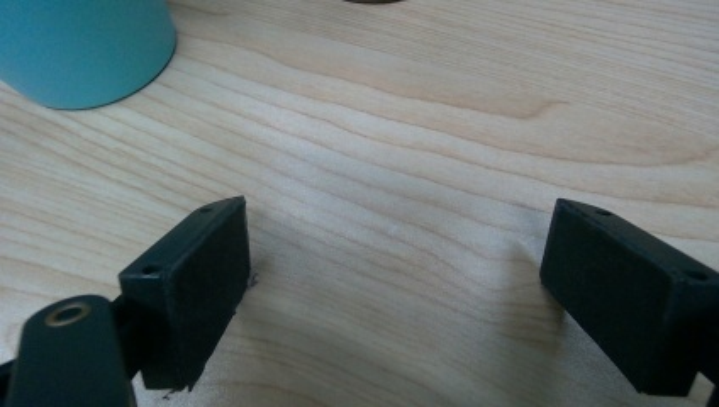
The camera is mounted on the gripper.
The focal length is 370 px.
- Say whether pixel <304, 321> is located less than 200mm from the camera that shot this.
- yes
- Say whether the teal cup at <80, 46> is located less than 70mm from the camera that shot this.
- no
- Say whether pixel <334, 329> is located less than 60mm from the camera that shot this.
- no
